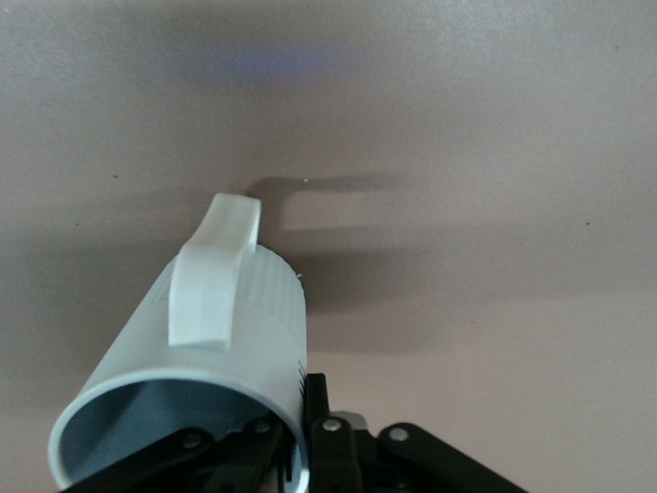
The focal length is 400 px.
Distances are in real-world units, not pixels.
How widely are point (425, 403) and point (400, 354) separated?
4.7 cm

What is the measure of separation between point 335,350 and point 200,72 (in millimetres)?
162

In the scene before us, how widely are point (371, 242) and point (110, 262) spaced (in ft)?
0.454

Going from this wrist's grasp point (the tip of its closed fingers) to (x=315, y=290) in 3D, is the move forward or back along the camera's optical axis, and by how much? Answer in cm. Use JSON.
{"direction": "forward", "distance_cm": 5.1}

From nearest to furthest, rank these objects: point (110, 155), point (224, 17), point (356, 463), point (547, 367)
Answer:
1. point (356, 463)
2. point (224, 17)
3. point (110, 155)
4. point (547, 367)

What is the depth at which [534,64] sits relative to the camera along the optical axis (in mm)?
154

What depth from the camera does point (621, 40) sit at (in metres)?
0.149

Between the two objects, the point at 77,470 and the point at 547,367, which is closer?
the point at 77,470

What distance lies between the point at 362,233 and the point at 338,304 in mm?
46

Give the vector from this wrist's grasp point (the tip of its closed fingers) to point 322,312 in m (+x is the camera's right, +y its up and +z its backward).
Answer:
(0.006, 0.024, -0.058)

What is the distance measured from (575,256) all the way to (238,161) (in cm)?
17.0

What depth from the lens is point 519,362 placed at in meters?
0.236

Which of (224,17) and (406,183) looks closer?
(224,17)

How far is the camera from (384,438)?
10.9 cm

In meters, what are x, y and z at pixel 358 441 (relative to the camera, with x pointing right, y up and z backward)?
(0.008, -0.057, -0.117)

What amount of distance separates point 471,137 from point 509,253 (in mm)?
65

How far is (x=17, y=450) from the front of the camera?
0.988 ft

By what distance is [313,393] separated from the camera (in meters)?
0.139

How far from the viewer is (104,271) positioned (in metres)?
0.213

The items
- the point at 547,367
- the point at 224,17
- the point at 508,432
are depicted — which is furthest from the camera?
the point at 508,432

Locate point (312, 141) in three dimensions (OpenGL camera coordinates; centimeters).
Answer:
(-0.8, 4.7, -17.3)

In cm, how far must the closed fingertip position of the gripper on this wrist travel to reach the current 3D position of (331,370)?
8.3

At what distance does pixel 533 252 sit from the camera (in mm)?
197

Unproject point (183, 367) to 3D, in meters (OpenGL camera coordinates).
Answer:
(-0.044, -0.035, -0.116)

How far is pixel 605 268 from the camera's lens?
0.200m

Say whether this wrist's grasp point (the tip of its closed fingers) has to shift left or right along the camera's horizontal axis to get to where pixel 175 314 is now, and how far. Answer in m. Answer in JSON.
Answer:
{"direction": "left", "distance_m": 0.037}

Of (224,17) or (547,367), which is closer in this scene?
(224,17)
